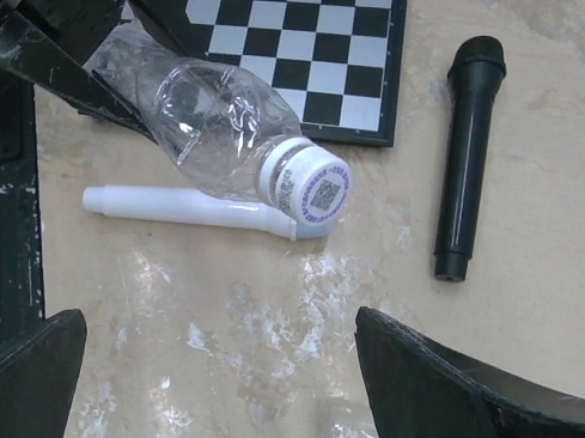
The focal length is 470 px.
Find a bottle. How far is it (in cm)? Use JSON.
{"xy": [226, 129], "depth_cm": 20.2}
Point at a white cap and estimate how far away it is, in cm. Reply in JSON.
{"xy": [308, 190], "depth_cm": 17.5}
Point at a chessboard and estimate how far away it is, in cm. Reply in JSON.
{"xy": [322, 37], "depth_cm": 47.4}
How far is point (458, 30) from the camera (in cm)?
48.4
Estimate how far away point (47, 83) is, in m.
0.212
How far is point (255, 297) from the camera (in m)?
0.429
